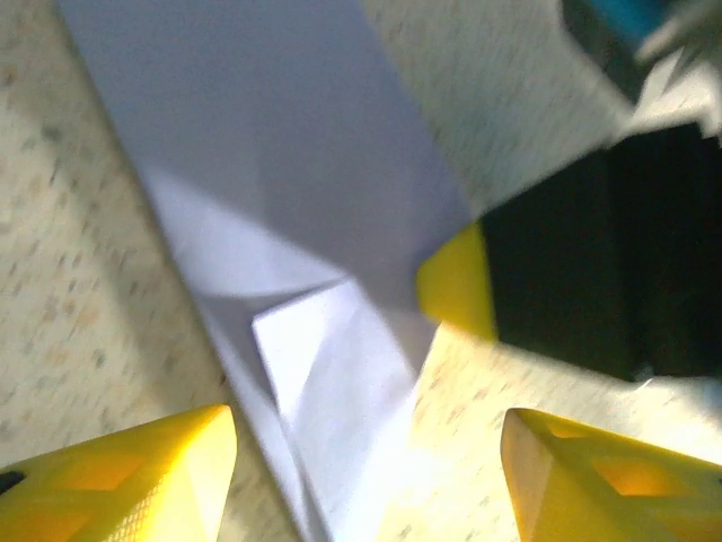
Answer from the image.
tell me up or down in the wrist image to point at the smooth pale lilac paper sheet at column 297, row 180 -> up
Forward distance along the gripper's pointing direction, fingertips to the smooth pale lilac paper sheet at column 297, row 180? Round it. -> 0.08 meters
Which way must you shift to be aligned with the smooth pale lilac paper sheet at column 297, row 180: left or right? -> left
